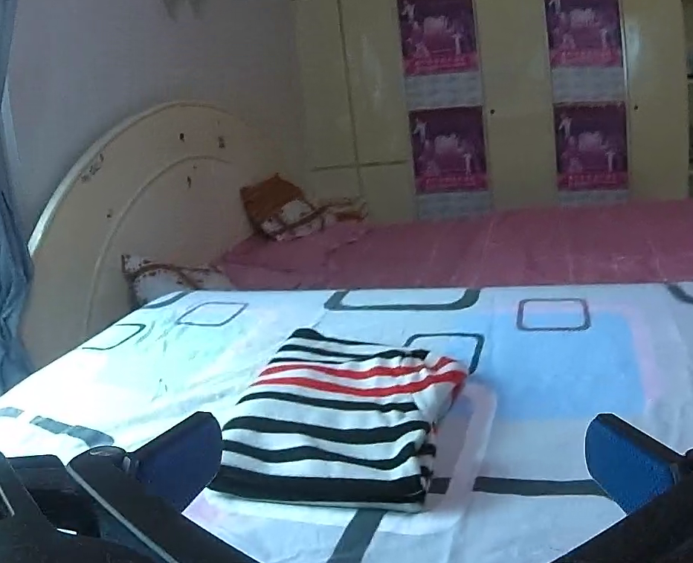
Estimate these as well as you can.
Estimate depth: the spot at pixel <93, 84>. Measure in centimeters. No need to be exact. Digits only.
144
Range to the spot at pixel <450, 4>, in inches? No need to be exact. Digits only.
97
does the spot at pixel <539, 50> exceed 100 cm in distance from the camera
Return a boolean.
true
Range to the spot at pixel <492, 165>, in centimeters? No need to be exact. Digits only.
268
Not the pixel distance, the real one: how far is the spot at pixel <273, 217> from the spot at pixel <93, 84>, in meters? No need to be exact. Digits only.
0.97
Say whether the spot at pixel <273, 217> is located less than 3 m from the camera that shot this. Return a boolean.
true
